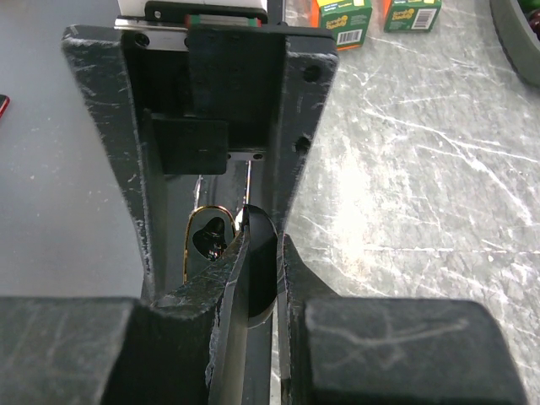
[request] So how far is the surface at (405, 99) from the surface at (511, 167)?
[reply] about 164 mm
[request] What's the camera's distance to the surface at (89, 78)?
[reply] about 123 mm
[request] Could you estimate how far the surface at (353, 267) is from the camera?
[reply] about 393 mm
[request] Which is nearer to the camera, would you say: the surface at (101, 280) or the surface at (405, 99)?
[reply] the surface at (101, 280)
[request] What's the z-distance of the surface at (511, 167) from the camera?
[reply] about 427 mm
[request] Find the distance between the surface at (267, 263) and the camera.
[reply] about 138 mm
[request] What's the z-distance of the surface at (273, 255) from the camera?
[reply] about 140 mm
